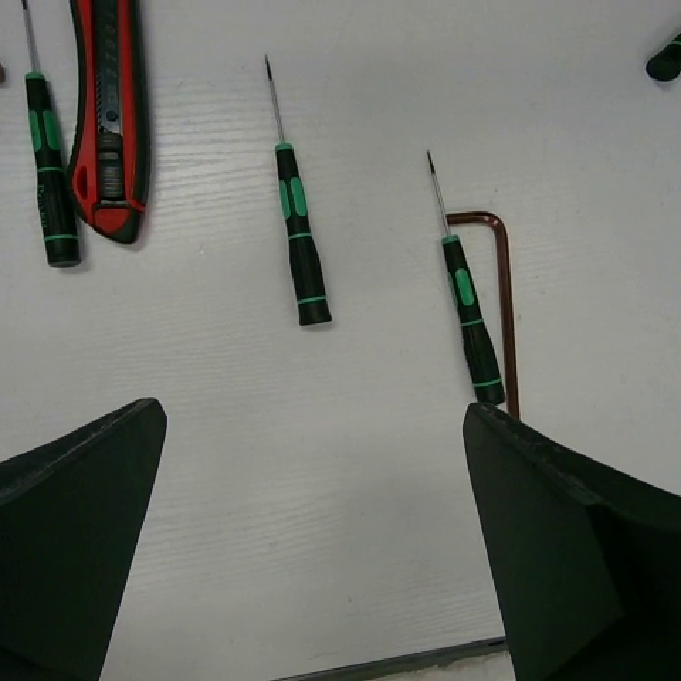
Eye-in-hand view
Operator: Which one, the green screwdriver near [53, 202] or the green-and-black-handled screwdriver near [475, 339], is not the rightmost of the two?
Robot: the green screwdriver
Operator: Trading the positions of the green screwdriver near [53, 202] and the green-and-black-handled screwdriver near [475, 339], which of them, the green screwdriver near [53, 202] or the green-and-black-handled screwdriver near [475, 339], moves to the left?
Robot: the green-and-black-handled screwdriver
